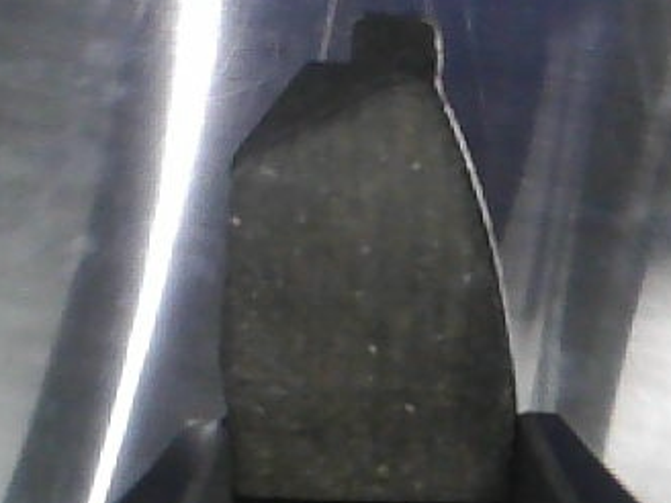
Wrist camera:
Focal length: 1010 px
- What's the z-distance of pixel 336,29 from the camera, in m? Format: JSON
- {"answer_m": 0.258}
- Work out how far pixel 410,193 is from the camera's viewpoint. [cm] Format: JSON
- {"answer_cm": 11.8}
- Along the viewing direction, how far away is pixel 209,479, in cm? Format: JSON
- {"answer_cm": 11.1}
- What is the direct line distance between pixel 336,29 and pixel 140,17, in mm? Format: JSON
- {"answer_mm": 51}
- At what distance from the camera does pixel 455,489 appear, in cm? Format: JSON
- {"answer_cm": 12.0}
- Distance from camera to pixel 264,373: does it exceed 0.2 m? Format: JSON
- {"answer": false}
